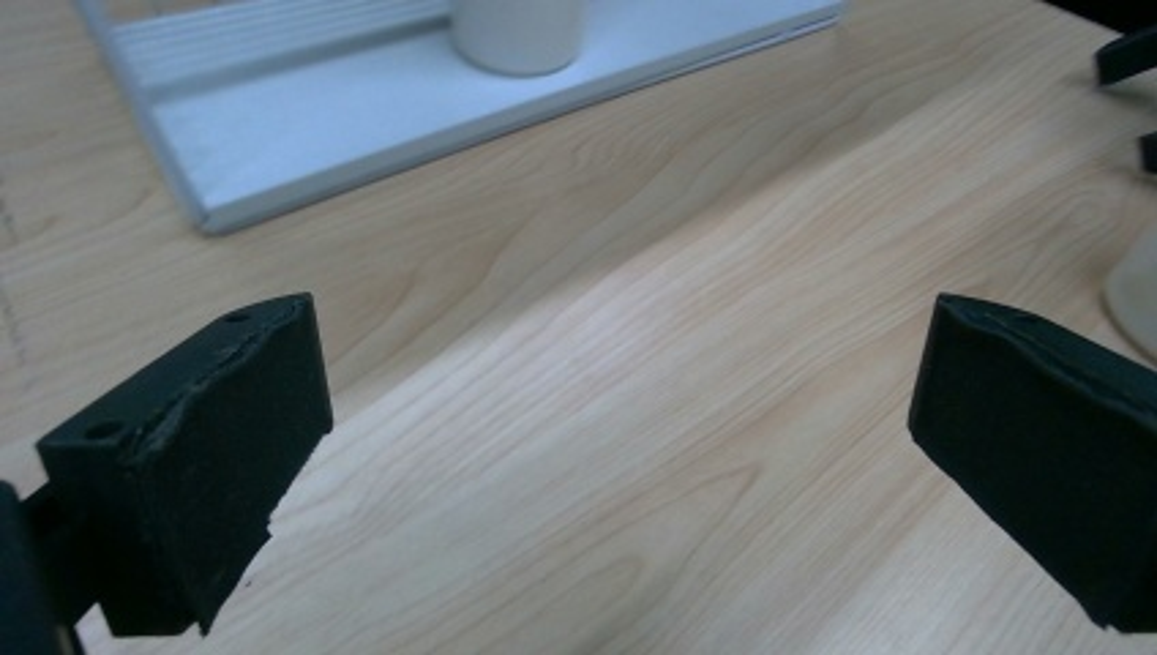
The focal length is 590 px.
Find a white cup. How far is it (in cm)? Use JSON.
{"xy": [517, 34], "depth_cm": 26.3}
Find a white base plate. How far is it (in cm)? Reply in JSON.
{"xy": [298, 96], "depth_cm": 25.9}
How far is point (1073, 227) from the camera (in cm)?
28.0
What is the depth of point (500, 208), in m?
0.249
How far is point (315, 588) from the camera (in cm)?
15.4
